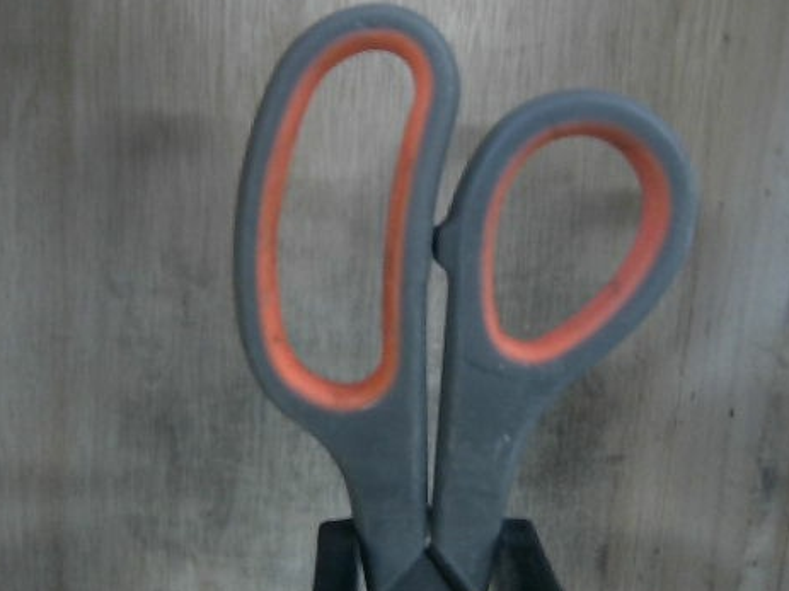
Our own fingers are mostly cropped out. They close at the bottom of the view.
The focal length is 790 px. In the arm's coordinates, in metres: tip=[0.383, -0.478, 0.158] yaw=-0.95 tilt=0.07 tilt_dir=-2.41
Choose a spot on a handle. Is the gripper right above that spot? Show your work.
Handle: at (368, 421)
Going straight down, the gripper lands at: (425, 571)
Offset right in the image ≈ -0.010 m
Offset up in the image ≈ 0.038 m
Image right, in the arm's axes = (cos(yaw), sin(yaw)) = (cos(-0.95), sin(-0.95)) = (0.582, -0.813)
Image up, in the arm's axes = (-sin(yaw), cos(yaw)) = (0.813, 0.582)
Move = offset right × image right + offset up × image up = -0.010 × (0.582, -0.813) + 0.038 × (0.813, 0.582) = (0.025, 0.030) m
Goal = tip + move = (0.383, -0.478) + (0.025, 0.030) = (0.408, -0.448) m
Distance to move = √(0.025² + 0.030²) = 0.039 m
Lined up (within 0.02 m)? 0.039 ≥ 0.02, so no
